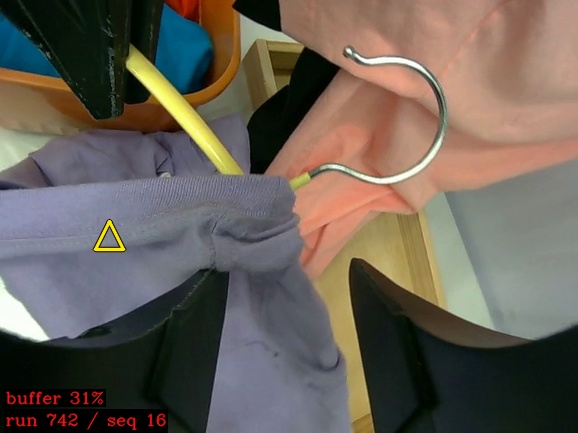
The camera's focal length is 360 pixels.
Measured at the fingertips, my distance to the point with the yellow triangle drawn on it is 71 millimeters.
